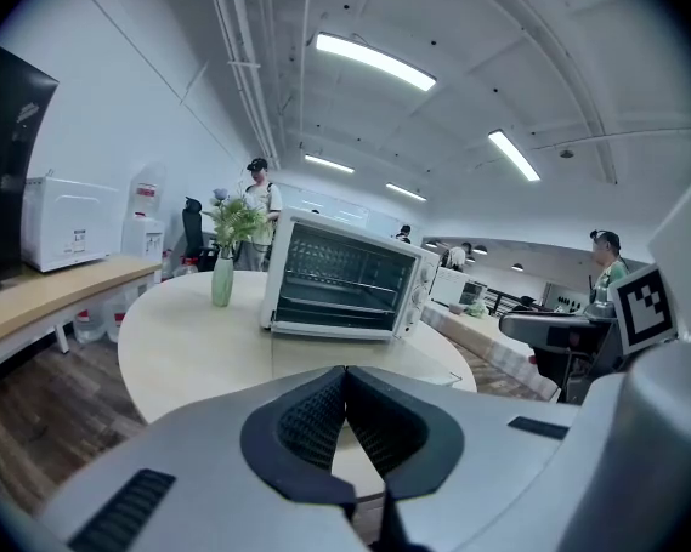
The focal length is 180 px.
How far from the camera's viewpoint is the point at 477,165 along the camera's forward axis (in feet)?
11.959

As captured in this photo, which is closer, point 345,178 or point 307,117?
point 307,117

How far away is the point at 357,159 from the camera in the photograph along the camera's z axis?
5.041 m

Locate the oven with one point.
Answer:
(344, 288)

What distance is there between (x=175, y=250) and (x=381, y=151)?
5.205 meters

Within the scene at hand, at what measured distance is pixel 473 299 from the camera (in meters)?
1.356

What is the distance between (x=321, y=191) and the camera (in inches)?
209.48

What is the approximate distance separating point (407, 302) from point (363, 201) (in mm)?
5764

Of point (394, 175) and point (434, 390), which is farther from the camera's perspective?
point (394, 175)

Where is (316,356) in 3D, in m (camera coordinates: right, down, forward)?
(-0.063, 0.173, 0.375)

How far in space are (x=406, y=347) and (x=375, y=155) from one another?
5.761 m

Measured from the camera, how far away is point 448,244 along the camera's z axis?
5.693 metres

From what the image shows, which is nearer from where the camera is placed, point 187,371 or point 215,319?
point 187,371

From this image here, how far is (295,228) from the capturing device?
0.351m

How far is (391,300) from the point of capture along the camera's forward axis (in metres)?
0.531

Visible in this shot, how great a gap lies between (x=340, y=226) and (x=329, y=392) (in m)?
0.323

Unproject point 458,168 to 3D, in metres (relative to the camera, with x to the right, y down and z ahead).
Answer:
(3.033, -2.931, 4.115)

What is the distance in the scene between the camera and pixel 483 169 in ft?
11.934
